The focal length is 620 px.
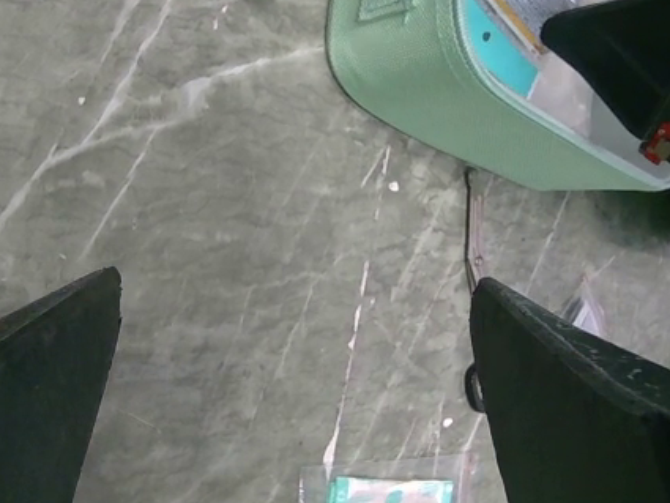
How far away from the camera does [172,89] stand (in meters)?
0.245

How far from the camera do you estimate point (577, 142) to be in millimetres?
287

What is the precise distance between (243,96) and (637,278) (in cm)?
39.0

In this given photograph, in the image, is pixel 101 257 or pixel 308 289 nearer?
pixel 101 257

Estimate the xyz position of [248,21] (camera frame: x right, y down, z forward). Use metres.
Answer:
(-0.038, -0.101, 0.265)

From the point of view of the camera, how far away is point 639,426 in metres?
0.073

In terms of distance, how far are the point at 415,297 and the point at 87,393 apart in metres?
0.235

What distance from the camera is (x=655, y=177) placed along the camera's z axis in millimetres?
343

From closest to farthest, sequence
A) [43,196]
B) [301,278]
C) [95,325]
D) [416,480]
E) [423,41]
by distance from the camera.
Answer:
[95,325], [43,196], [423,41], [301,278], [416,480]

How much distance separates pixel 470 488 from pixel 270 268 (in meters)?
0.202

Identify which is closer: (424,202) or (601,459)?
(601,459)

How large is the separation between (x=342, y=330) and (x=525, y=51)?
16.9 cm

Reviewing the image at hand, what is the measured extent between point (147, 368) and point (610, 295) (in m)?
0.374

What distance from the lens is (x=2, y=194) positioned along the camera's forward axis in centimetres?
20.8

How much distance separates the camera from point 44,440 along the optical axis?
109 mm

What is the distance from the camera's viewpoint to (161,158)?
0.800ft

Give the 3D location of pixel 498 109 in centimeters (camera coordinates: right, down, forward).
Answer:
(7.0, -6.1, 26.1)

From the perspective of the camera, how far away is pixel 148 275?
24.4 centimetres

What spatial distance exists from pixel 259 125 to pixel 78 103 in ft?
0.260

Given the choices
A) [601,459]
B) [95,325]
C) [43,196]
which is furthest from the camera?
[43,196]

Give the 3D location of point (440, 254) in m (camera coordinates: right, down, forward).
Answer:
(0.060, 0.001, 0.354)

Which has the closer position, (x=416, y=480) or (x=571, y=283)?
(x=416, y=480)

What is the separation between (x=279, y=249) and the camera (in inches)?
11.15
